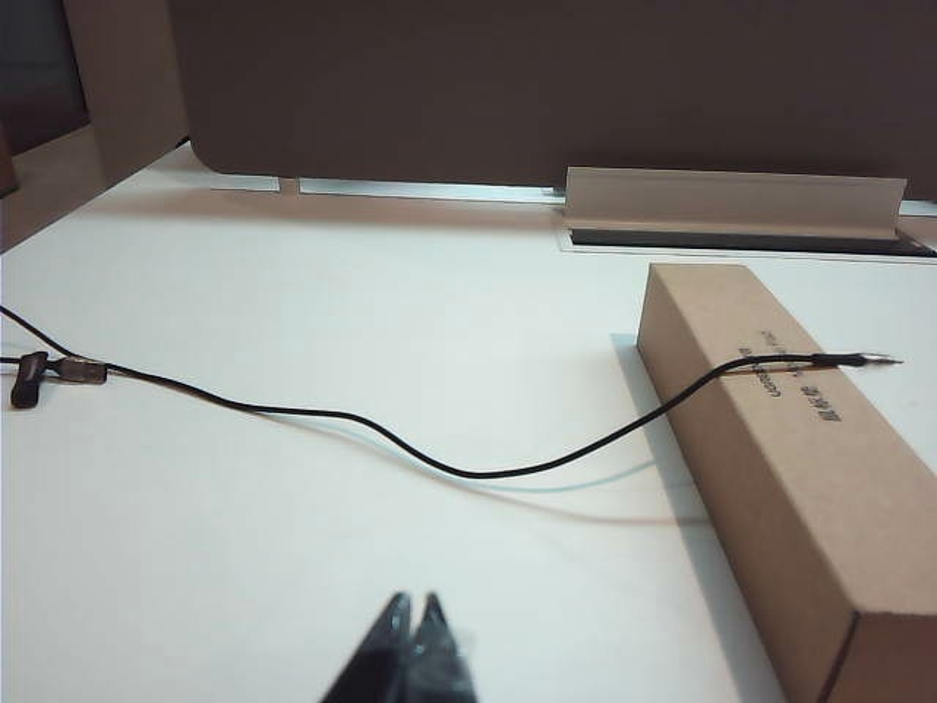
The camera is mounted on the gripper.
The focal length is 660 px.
* **the cardboard box at x=798, y=454 left or right of hand:** right
* **the cardboard box at x=798, y=454 forward distance from tips along the gripper's axis:** 155 millimeters
